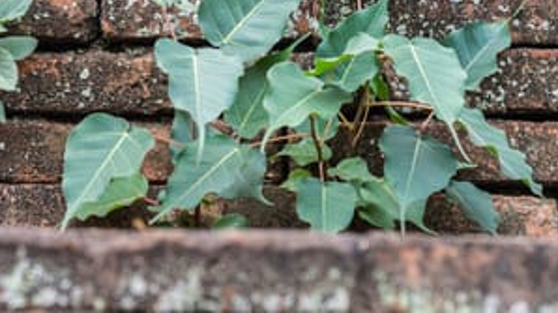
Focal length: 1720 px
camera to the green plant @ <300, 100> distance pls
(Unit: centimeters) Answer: 112.3
